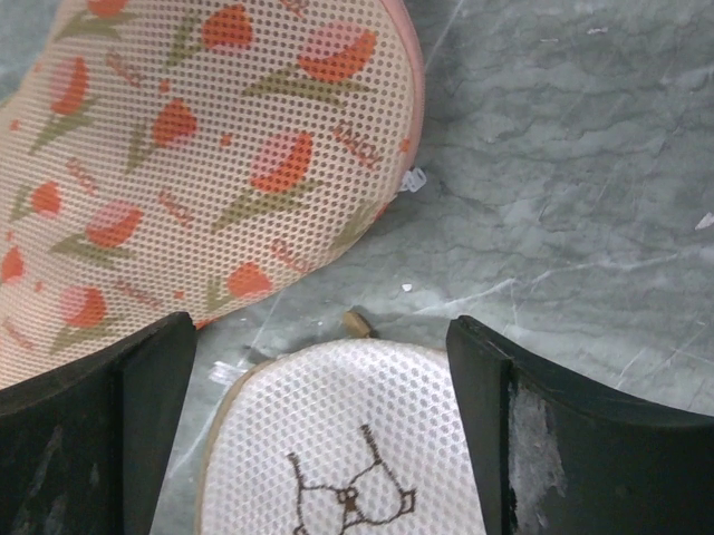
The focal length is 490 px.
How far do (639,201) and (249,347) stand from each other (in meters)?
0.192

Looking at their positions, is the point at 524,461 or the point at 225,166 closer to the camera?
the point at 524,461

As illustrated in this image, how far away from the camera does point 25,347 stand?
24.1cm

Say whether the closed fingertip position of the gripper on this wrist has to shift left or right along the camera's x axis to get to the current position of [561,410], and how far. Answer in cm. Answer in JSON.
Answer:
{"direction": "right", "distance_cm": 4.3}

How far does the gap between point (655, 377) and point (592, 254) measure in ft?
0.176

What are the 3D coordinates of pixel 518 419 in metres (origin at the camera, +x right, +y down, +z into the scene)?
(0.030, 0.029, 0.093)

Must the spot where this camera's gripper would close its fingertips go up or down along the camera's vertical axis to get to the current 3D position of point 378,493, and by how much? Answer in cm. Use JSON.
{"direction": "down", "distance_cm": 7.5}

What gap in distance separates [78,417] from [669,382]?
8.04 inches

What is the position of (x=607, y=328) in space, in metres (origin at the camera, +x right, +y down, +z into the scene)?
(0.101, 0.025, 0.198)

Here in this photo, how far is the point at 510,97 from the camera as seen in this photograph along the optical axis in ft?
0.668

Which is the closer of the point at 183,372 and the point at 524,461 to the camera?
the point at 524,461

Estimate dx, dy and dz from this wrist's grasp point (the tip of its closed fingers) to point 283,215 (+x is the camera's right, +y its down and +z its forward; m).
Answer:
(-0.018, -0.039, 0.044)

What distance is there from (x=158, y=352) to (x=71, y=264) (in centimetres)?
14.0

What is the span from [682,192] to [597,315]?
0.056 meters

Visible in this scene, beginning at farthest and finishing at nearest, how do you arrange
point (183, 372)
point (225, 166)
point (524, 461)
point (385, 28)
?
point (225, 166)
point (385, 28)
point (183, 372)
point (524, 461)

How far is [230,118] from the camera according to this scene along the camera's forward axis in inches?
7.65

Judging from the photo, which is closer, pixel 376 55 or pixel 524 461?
pixel 524 461

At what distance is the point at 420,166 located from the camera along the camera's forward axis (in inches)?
8.60

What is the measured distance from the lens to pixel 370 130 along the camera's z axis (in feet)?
0.597

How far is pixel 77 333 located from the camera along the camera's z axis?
23.0 centimetres

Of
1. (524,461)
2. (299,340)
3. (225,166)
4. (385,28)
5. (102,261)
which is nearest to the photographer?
(524,461)

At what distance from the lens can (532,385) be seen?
3.46 inches

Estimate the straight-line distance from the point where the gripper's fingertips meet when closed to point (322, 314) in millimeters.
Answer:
92

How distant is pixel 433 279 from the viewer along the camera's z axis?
220 mm

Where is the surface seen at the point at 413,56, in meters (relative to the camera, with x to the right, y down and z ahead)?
(0.021, -0.078, 0.179)

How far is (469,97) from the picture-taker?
0.209 m

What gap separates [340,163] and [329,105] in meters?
0.022
